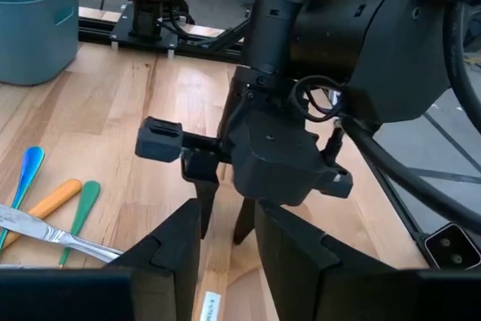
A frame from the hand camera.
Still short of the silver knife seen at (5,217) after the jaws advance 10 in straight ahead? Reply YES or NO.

NO.

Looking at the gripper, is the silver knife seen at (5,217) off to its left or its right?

Left.

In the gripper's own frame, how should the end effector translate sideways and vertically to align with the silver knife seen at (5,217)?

Left by 7.3 in; down by 3.0 in.

